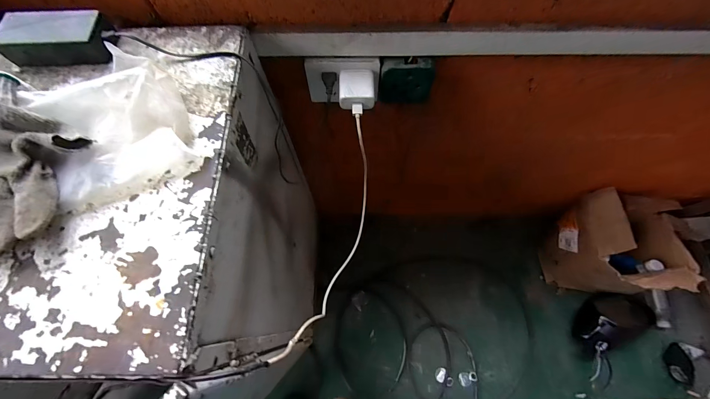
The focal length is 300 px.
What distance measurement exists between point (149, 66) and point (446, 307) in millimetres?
1069

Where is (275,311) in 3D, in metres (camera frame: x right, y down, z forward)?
(-0.139, 0.196, 0.527)

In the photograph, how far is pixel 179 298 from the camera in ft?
0.89

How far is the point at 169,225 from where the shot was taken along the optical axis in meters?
0.30

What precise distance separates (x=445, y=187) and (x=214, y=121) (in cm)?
87.9

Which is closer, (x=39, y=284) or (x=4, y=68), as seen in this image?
(x=39, y=284)

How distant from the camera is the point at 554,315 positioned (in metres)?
1.08

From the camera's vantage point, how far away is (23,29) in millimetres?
346

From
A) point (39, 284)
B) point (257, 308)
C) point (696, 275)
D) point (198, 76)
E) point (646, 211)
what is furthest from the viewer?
point (646, 211)

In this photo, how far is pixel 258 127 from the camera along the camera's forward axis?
18.09 inches

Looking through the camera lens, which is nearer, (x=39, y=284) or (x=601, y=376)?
(x=39, y=284)

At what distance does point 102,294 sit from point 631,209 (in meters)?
1.43

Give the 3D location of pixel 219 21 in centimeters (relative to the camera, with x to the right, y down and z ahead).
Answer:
(-19.2, -25.2, 42.5)

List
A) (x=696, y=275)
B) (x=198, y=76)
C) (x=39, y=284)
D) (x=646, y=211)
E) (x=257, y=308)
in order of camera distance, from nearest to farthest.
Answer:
(x=39, y=284)
(x=198, y=76)
(x=257, y=308)
(x=696, y=275)
(x=646, y=211)

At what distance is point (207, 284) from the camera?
29.6 cm

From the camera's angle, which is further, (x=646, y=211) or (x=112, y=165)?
(x=646, y=211)

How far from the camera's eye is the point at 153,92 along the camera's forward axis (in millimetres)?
307

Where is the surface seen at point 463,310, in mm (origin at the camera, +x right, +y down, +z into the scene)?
(387, 396, 1067)

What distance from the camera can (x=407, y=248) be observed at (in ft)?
3.69

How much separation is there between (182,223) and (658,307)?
1.55 metres

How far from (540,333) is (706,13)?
961mm

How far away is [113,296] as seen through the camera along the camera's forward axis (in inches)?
10.70

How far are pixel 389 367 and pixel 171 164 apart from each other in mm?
970
